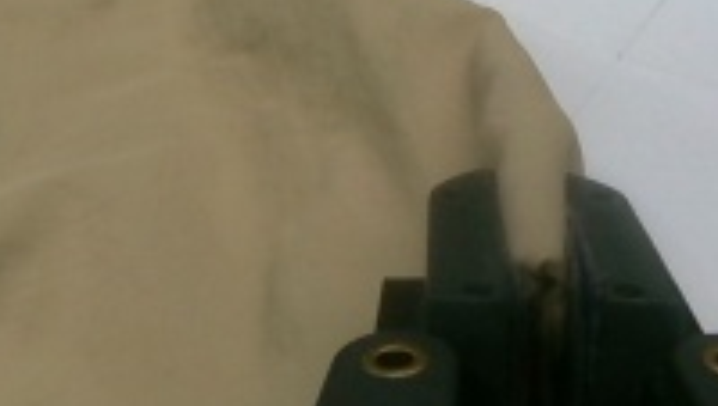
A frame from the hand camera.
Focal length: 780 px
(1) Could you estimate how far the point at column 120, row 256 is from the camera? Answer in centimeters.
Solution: 17.6 centimeters.
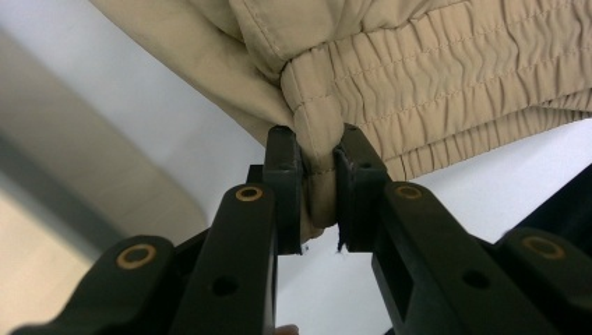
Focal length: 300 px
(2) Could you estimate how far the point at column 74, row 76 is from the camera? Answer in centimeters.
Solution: 16.7 centimeters.
